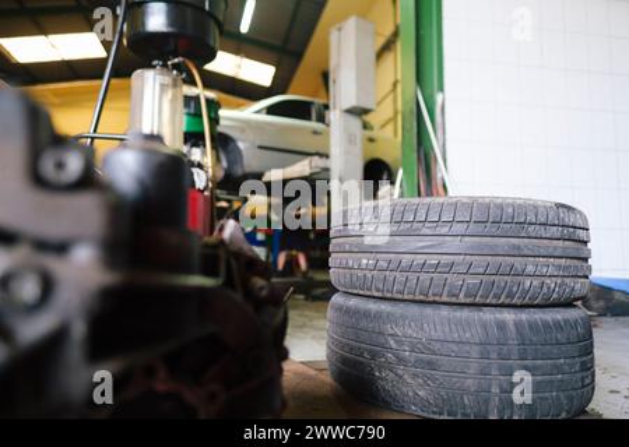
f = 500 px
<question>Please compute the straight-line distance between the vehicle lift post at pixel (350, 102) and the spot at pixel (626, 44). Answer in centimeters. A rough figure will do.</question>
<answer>About 273 cm.</answer>
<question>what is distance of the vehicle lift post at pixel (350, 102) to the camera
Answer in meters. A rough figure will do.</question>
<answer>About 4.50 m.</answer>
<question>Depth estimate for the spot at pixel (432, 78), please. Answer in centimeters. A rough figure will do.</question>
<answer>About 428 cm.</answer>
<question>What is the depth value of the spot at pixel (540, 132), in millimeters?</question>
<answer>About 4422 mm.</answer>
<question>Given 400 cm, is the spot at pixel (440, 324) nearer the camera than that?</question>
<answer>Yep.</answer>
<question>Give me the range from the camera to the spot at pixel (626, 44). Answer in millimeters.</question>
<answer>About 4772 mm.</answer>
